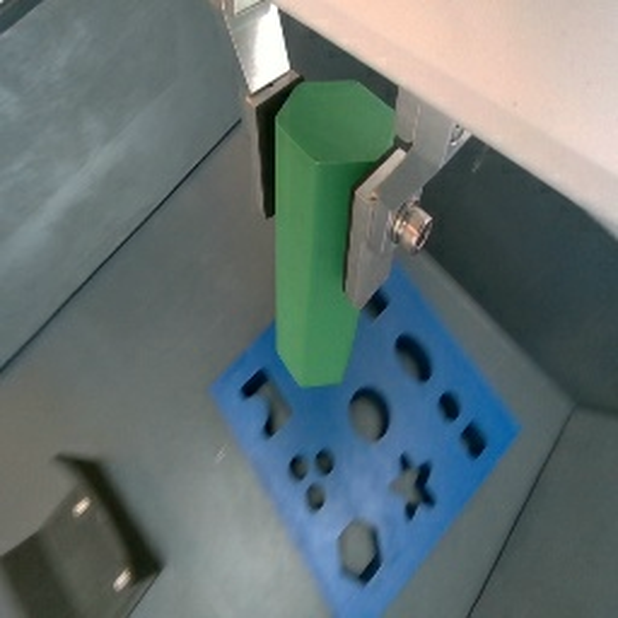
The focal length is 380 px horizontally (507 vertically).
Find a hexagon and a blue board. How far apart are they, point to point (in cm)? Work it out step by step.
Hexagon: pixel (358, 546), depth ≈ 39.7 cm
Blue board: pixel (368, 474), depth ≈ 36.9 cm
Gap across the image ≈ 6.8 cm
Depth gap = 39.7 - 36.9 = 2.8 cm
Distance = sqrt(gap across the image^2 + depth gap^2) = sqrt(6.8^2 + 2.8^2) = 7.4 cm
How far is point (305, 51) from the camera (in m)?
0.478
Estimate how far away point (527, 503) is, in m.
0.399
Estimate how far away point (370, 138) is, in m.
0.122
